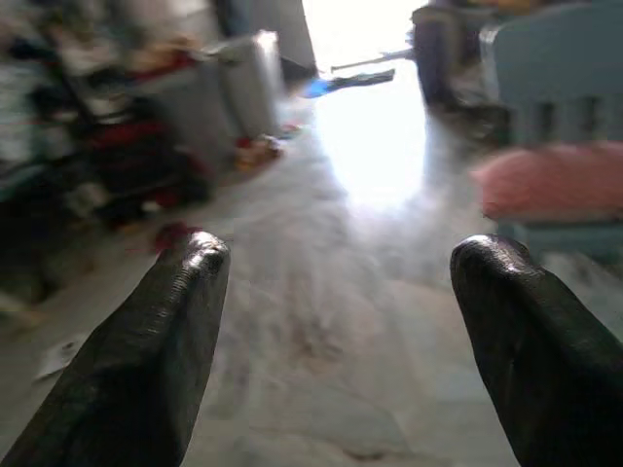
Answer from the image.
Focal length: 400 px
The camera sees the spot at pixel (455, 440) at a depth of eighty-one centimetres.
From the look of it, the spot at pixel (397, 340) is one hundred one centimetres from the camera.
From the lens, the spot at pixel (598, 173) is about eighty-two centimetres away.
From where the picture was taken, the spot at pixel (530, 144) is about ninety-five centimetres away.
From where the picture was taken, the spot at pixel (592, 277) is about one hundred three centimetres away.
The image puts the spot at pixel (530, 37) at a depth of eighty-six centimetres.
